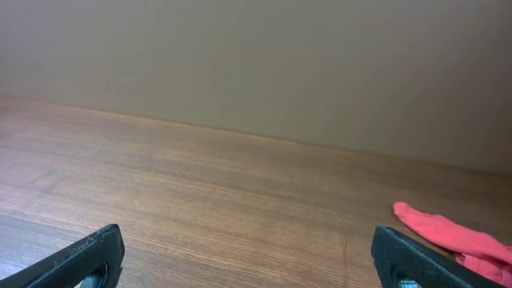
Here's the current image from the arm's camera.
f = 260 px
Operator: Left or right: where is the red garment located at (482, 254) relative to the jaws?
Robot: I'd say right.
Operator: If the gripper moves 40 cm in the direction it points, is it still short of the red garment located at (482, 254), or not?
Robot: no
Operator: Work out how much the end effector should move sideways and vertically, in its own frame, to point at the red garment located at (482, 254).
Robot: The gripper should go 28.6 cm to the right and 19.0 cm down.
